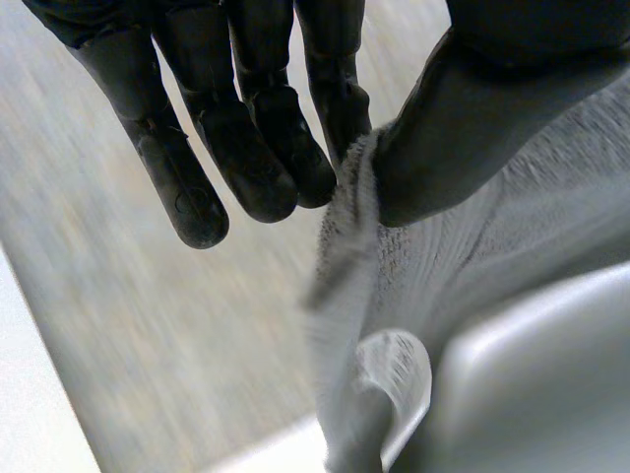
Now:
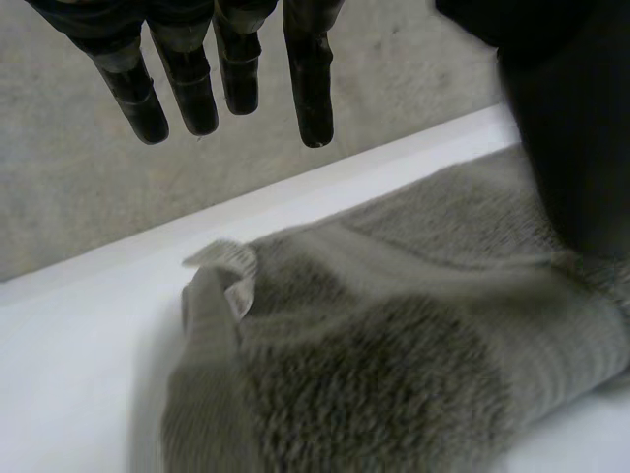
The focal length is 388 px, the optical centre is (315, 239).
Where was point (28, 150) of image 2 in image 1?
[196, 364]
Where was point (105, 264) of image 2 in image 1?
out of view
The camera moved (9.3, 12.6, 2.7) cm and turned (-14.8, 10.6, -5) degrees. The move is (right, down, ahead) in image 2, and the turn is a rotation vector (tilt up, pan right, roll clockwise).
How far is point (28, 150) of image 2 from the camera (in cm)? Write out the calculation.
Match in image 1: (196, 364)
Lens distortion: small
Without the rotation = (196, 364) rotated by (14.8, -10.6, 5) degrees = (113, 251)
Parallax in y = 251 - 150 = 101 px
Pixels from centre = 251 - 239 = 12 px
Depth = (focal length · move down - pixels from centre · move ahead) / parallax = (388 · 12.6 - 12 · 2.7) / 101 = (4888.8 - 32.4) / 101 = 4856.4 / 101 = 48.1 cm
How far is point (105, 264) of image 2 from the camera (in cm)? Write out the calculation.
Match in image 1: out of view, so can't triangulate
Depth by eye ≈ 42.4 cm
